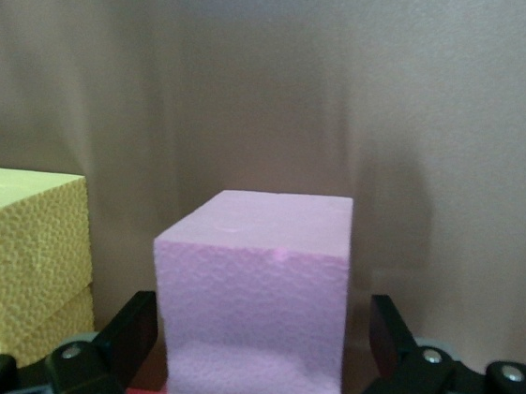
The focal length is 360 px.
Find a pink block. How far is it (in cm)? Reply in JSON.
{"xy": [253, 266], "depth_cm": 10.6}
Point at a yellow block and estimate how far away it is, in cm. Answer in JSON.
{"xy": [37, 240], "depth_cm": 15.2}
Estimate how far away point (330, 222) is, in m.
0.128
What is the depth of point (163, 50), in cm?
16.0
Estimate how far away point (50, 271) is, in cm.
16.1
